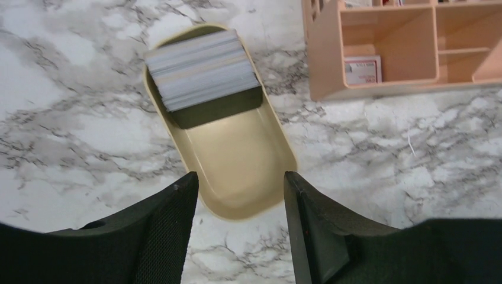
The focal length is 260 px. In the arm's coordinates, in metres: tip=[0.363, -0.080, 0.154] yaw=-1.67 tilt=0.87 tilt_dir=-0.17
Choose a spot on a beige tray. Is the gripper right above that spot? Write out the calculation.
Beige tray: at (234, 148)
Going straight down, the gripper lands at: (235, 161)
Error right in the image ~ 0.000 m
Error up in the image ~ 0.015 m
Image right, in the arm's axes = (cos(yaw), sin(yaw)) = (cos(-1.67), sin(-1.67)) = (-0.099, -0.995)
Image up, in the arm's axes = (-sin(yaw), cos(yaw)) = (0.995, -0.099)
Move = error right * image right + error up * image up = 0.000 * (-0.099, -0.995) + 0.015 * (0.995, -0.099) = (0.015, -0.001) m
Target = tip + move = (0.363, -0.080) + (0.015, -0.001) = (0.378, -0.081) m
Length of the move = sqrt(0.015**2 + (-0.001)**2) = 0.015 m
Lined up (within 0.02 m)? 0.015 < 0.02, so yes
